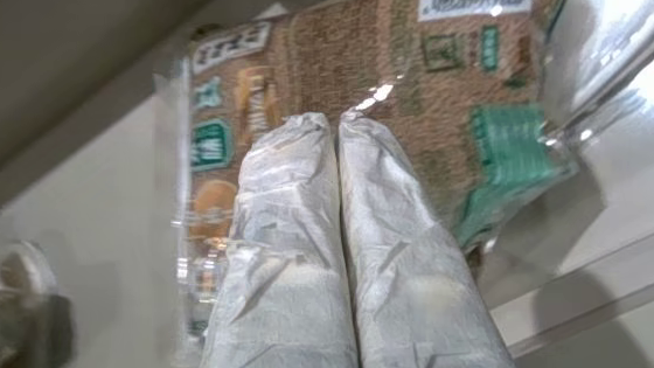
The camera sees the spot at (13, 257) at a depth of 0.52 meters.
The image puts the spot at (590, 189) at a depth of 0.39 meters.
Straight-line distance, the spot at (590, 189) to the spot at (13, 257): 0.38 meters.
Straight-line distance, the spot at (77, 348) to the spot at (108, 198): 0.12 meters.
